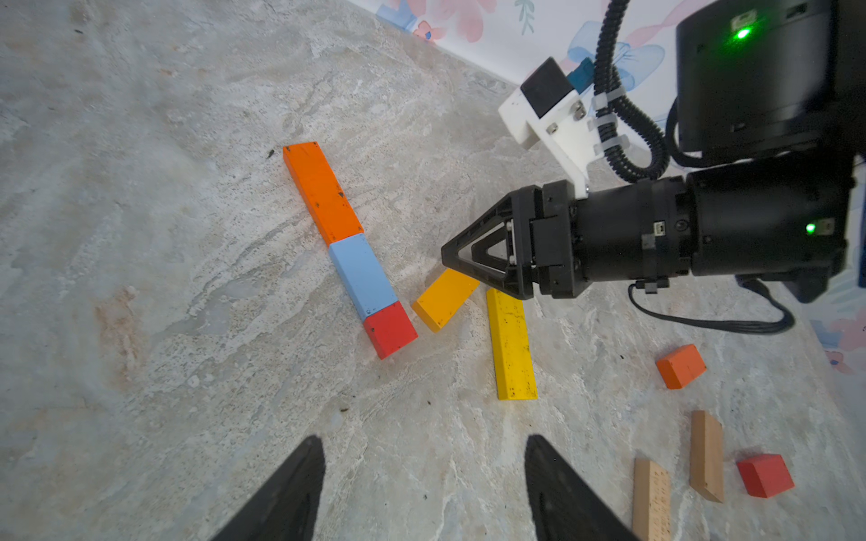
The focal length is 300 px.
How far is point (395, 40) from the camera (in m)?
0.376
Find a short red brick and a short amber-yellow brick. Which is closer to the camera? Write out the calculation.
Short red brick: at (389, 327), depth ≈ 22.2 cm
Short amber-yellow brick: at (444, 300), depth ≈ 24.8 cm
Comparison: 22.2 < 24.8
Answer: short red brick
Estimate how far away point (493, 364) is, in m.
0.260
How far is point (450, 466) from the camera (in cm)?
21.6
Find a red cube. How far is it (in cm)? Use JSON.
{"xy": [764, 474], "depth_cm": 31.6}
